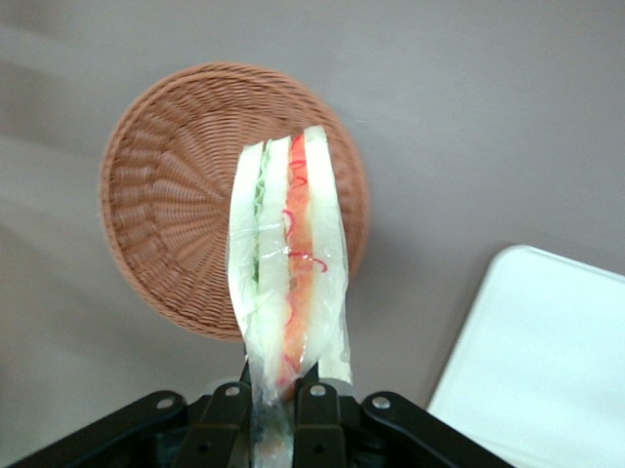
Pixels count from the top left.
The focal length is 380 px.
How far away does the tray at [546, 362] sit from the point where this was shot?
a: 0.16 meters b: 0.44 meters c: 0.27 meters
b: 0.44 meters
Depth estimate for the basket at [176, 195], please.
a: 0.45 meters b: 0.26 meters c: 0.76 meters
a: 0.45 meters
how about pixel [562, 346], is it farther than 1 meter from the camera
a: No b: Yes
a: No
depth from camera for pixel [421, 244]
a: 0.44 meters b: 0.22 meters c: 0.11 meters
a: 0.44 meters
what depth is pixel [363, 337] at
a: 3.80 meters b: 0.47 meters c: 0.94 meters d: 1.89 meters
b: 0.47 meters
Estimate how far from the lens pixel [455, 391] is.
a: 0.11 meters b: 0.23 meters c: 0.46 meters
c: 0.46 meters
